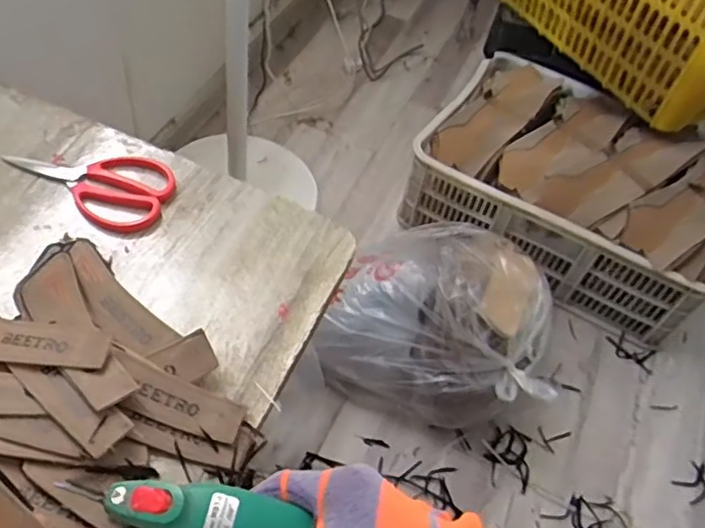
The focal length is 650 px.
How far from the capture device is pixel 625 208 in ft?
4.112

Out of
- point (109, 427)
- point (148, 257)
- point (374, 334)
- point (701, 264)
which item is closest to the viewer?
point (109, 427)

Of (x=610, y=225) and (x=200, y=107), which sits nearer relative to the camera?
(x=610, y=225)

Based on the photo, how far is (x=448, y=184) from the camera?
1.319 metres

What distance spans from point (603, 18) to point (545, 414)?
2.485ft

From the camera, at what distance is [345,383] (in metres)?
1.133

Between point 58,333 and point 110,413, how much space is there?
0.304 feet

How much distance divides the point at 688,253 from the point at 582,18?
511 mm

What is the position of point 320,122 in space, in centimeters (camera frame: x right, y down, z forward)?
(-8.5, -34.9, 164.5)

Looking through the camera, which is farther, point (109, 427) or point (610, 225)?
point (610, 225)

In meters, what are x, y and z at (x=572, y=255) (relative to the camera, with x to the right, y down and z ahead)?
(0.413, -0.012, 1.275)

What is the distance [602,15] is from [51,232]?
1.122 m

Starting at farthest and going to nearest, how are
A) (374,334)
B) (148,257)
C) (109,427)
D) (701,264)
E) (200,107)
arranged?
1. (200,107)
2. (701,264)
3. (374,334)
4. (148,257)
5. (109,427)

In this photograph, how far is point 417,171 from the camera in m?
1.352

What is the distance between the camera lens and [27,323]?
53.6cm

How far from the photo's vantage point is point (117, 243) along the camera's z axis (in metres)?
0.633

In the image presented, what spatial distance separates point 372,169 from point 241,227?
0.943 meters

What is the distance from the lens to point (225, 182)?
71.0 centimetres

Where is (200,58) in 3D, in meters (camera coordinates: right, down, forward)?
(-0.335, -0.445, 1.423)

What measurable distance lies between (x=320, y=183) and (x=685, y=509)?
984 mm

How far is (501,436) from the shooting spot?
1.159 metres

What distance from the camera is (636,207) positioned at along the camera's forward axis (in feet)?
4.088
